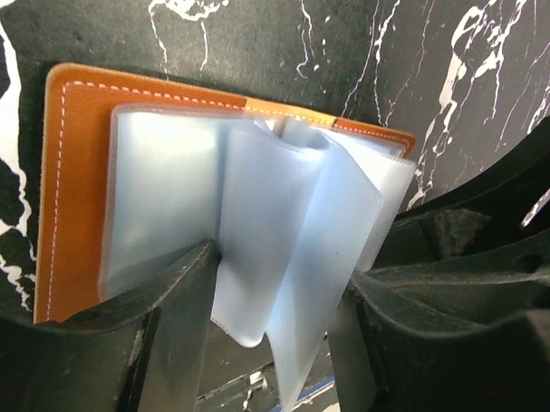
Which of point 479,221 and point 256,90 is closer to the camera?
point 256,90

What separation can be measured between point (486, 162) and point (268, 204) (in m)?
0.214

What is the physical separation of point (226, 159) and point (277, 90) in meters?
0.034

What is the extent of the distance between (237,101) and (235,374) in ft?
0.559

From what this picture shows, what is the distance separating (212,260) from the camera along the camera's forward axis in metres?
0.137

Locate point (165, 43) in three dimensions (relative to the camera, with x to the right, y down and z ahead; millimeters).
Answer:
(-31, -47, 101)

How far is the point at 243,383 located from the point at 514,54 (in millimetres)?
263

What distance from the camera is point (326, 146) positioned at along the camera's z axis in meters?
0.119

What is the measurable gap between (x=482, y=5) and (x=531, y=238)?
0.116m

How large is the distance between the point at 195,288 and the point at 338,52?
102 mm

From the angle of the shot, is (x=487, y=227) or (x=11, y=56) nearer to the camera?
(x=11, y=56)

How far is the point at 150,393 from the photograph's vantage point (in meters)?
0.075

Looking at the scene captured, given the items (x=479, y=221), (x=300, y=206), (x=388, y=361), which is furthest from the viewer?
(x=479, y=221)

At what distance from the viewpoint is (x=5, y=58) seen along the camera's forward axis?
8.3 centimetres

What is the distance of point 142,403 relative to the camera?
0.071 m

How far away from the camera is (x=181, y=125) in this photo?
0.105 m

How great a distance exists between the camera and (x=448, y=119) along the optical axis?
204 millimetres

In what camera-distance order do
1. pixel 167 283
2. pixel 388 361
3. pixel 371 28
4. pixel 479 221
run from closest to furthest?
pixel 388 361 → pixel 167 283 → pixel 371 28 → pixel 479 221

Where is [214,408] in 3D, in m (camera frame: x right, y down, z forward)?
(-0.040, 0.132, 0.229)

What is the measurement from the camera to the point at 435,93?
0.185 meters

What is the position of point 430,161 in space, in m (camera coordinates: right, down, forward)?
(0.095, -0.027, 0.217)

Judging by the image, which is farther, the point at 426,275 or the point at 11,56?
the point at 426,275

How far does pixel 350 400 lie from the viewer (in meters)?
0.096
